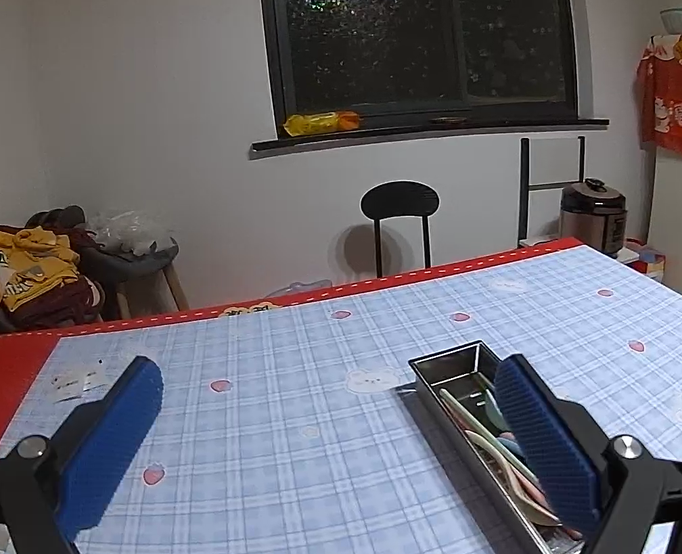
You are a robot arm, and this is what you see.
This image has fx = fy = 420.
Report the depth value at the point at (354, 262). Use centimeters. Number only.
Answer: 153
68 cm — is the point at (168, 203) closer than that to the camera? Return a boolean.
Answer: false
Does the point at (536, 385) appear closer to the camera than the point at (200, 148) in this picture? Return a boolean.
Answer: true
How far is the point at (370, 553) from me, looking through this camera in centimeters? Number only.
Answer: 29
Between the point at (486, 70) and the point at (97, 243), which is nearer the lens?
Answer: point at (97, 243)
